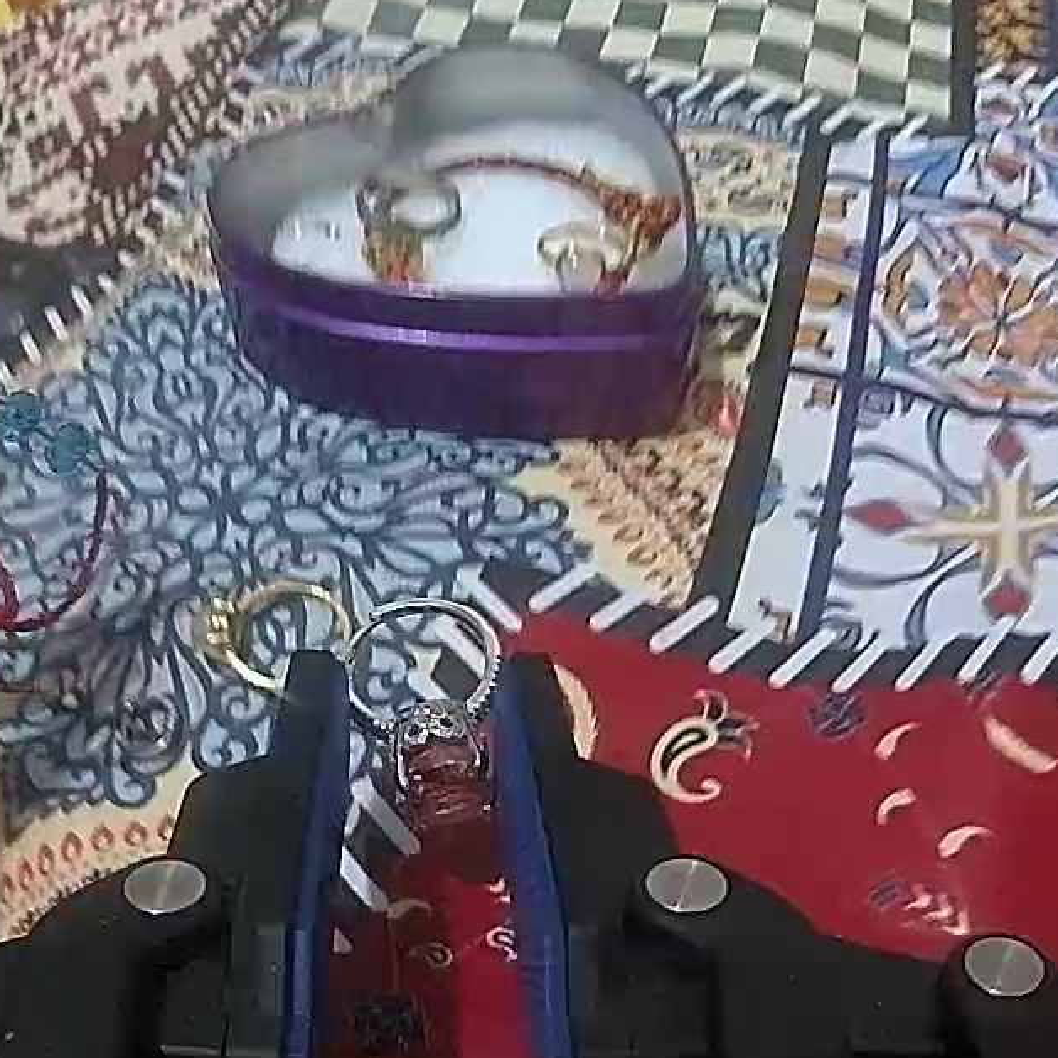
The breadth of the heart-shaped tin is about 91 mm.
